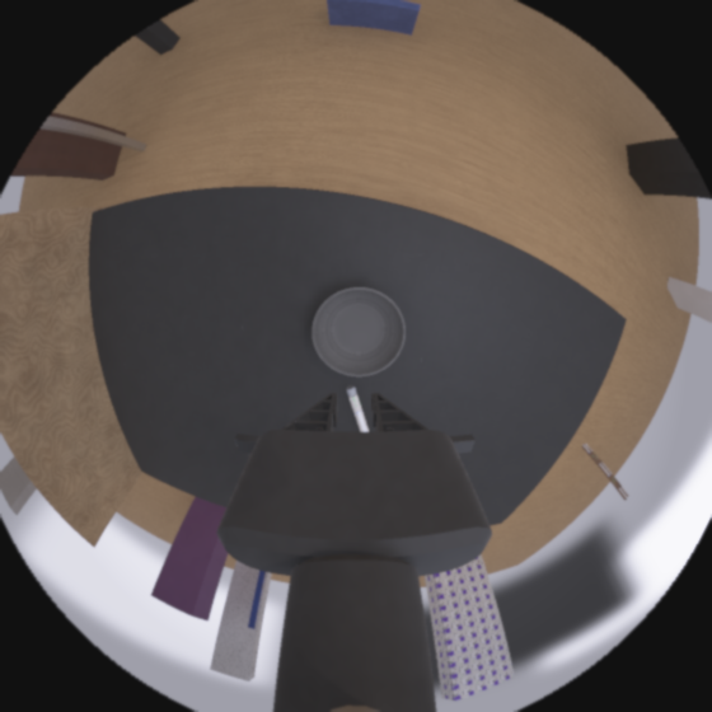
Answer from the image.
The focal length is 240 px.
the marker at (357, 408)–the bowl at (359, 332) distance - 124 millimetres.
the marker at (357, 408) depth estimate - 380 millimetres.
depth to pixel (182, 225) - 272 millimetres.
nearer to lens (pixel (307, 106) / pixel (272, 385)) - Pixel (272, 385).
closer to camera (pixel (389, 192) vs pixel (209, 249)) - Pixel (209, 249).
